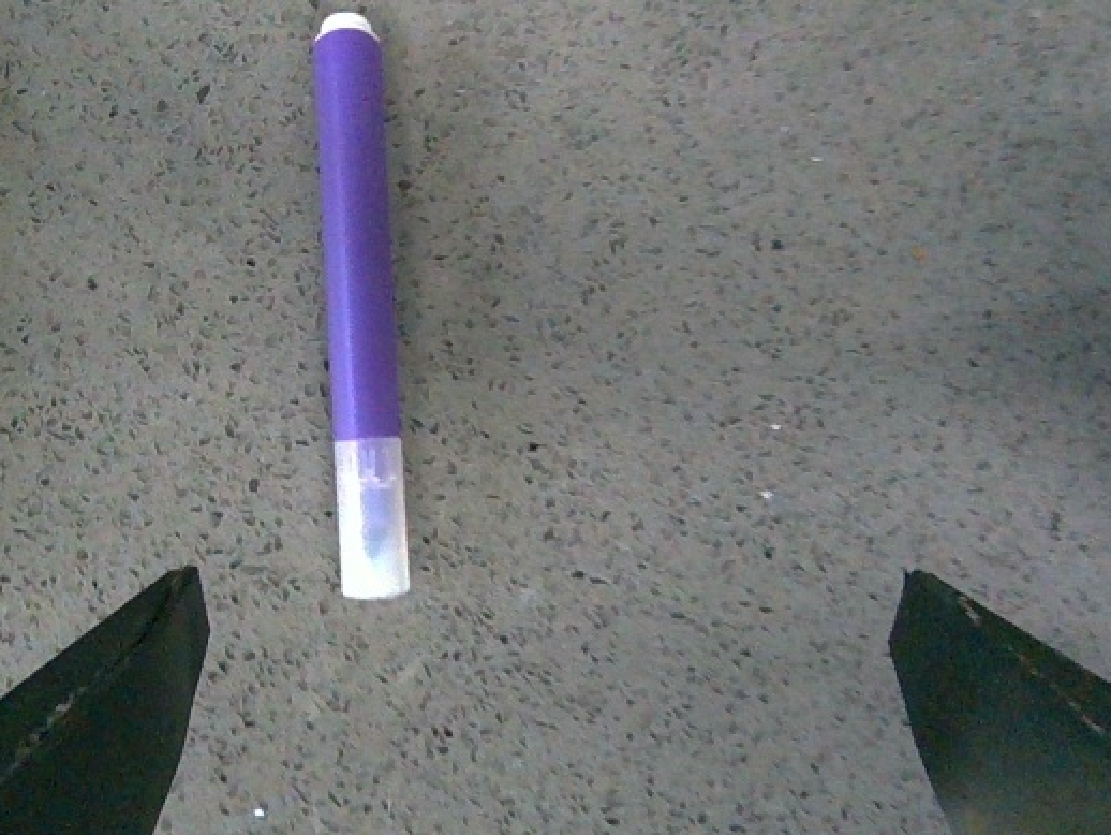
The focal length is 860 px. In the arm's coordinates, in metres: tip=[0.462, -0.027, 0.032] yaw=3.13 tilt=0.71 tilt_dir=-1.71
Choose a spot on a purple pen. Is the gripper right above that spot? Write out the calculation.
Purple pen: at (361, 284)
Where the gripper would land: (450, 592)
Gap right in the picture ≈ -0.023 m
Gap up in the picture ≈ 0.068 m
Picture right, in the arm's axes = (cos(yaw), sin(yaw)) = (cos(3.13), sin(3.13)) = (-1.000, 0.012)
Picture up, in the arm's axes = (-sin(yaw), cos(yaw)) = (-0.012, -1.000)
Move = gap right · picture right + gap up · picture up = -0.023 · (-1.000, 0.012) + 0.068 · (-0.012, -1.000) = (0.022, -0.068) m
Target = tip + move = (0.462, -0.027) + (0.022, -0.068) = (0.484, -0.095) m
Length of the move = √(0.022² + (-0.068)²) = 0.071 m
Lined up (within 0.02 m)? 0.071 ≥ 0.02, so no
